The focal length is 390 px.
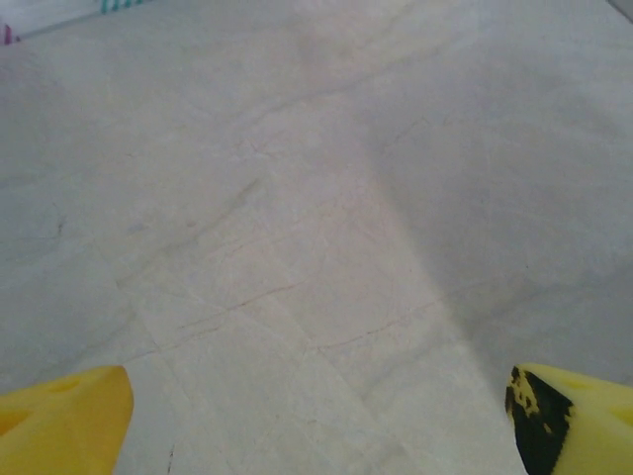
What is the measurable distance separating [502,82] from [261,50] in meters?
0.17

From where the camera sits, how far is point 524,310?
16.2cm

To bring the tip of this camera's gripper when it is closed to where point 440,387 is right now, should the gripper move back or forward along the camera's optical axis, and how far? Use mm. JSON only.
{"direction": "forward", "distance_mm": 60}

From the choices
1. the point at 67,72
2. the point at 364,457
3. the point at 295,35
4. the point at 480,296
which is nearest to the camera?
the point at 364,457

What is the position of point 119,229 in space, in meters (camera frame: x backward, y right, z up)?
(-0.224, -0.112, 0.006)

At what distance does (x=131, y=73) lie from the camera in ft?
0.99

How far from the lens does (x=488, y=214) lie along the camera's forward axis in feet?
0.61

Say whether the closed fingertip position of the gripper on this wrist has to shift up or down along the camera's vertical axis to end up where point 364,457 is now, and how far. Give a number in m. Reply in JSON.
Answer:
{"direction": "down", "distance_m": 0.048}

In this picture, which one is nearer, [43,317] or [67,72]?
[43,317]

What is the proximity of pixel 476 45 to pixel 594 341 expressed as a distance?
189mm

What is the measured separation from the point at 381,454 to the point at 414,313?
5.8 cm

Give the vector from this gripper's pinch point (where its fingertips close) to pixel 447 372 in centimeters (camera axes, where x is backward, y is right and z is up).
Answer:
(-6.3, 5.3, -1.9)

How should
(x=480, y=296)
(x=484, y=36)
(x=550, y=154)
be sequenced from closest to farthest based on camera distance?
(x=480, y=296), (x=550, y=154), (x=484, y=36)

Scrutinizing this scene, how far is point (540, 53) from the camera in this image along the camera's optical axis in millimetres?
232

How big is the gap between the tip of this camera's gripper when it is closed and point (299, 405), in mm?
75

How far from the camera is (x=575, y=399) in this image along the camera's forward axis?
7.1 centimetres

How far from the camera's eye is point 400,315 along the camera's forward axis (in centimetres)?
17.0

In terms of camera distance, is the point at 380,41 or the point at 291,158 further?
the point at 380,41

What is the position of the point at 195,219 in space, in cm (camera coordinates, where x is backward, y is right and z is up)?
(-21.7, -6.5, 1.1)

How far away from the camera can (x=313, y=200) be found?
0.687 feet

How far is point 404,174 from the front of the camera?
0.678 ft

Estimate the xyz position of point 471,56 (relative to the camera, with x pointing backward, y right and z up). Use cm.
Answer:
(-24.1, 10.0, 11.4)

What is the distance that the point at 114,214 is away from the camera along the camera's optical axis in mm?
231

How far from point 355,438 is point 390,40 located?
244mm

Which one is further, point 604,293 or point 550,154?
point 550,154

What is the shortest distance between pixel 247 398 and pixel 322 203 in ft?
0.34

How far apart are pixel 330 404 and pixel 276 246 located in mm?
80
